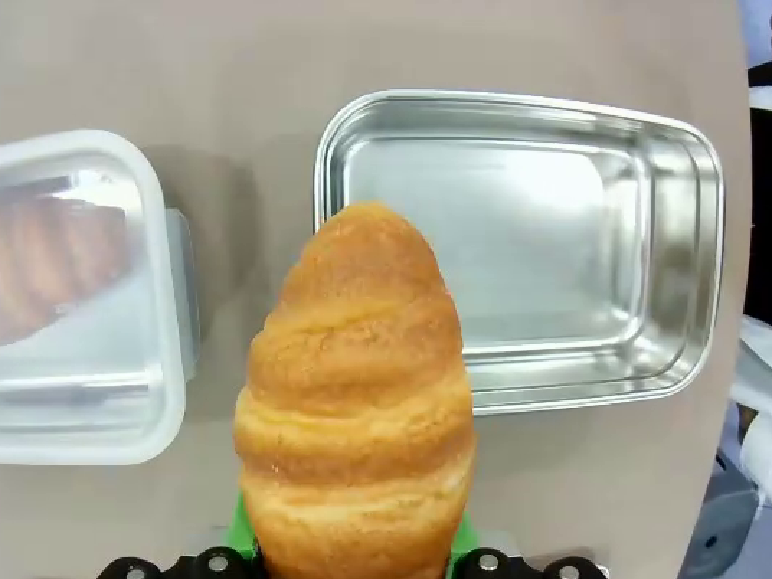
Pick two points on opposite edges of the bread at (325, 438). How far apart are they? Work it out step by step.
Actual span ≈ 5.1 cm
Edge pixels: (235, 446), (472, 427)
Apparent span = √((472 - 235)² + (446 - 427)²) = 238 px
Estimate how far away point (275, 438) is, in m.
0.10
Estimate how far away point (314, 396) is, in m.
0.10
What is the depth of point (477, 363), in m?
0.25
